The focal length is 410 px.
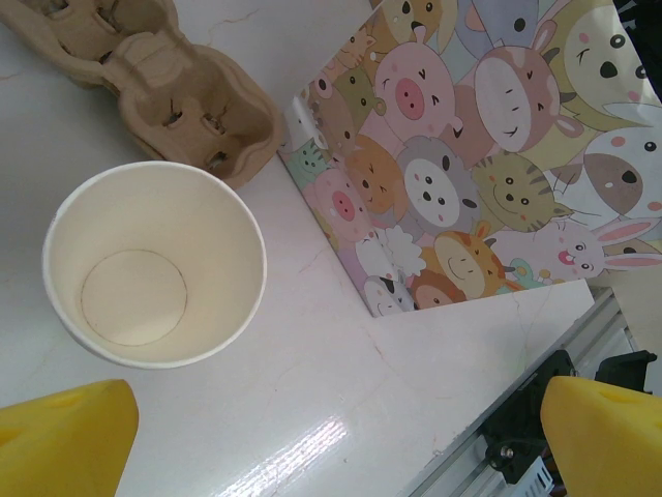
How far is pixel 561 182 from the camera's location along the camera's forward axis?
20.2cm

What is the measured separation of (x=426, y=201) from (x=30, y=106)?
284 mm

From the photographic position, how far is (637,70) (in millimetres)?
159

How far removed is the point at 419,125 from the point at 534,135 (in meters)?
0.07

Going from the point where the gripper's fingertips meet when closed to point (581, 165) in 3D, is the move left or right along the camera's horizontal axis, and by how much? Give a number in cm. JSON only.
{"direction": "right", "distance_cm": 11.7}

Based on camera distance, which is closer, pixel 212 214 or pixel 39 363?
pixel 212 214

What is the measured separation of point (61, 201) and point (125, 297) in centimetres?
8.9

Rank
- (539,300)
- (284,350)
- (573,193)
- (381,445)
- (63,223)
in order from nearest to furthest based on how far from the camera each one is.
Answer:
(63,223), (573,193), (284,350), (381,445), (539,300)

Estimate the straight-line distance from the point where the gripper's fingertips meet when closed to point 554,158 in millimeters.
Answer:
169

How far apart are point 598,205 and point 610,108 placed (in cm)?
4.8

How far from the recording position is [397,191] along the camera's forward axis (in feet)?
0.94

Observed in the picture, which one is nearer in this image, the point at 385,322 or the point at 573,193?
the point at 573,193

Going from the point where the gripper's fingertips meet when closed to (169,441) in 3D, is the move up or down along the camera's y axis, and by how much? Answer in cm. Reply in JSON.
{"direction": "down", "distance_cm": 9.7}

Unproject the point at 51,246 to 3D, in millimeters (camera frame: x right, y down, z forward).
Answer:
(-103, 0, 148)

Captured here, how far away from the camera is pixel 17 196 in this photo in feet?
0.87

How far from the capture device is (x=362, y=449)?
13.89 inches

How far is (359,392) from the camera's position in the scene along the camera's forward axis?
0.37 meters

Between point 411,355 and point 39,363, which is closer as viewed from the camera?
point 39,363

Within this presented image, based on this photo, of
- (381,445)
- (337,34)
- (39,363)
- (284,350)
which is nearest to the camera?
(39,363)

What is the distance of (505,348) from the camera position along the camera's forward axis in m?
0.49

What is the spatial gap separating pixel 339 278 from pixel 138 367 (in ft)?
0.82

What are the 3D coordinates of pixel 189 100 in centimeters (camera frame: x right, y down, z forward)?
(-11.6, -12.0, 33.1)

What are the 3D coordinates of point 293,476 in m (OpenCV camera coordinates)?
(-0.030, 0.178, 0.315)

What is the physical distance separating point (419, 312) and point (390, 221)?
0.519ft

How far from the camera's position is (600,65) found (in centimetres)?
16.6

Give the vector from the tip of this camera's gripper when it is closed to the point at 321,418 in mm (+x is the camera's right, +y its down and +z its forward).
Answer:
(-10, 108, 246)

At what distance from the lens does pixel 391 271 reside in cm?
33.6
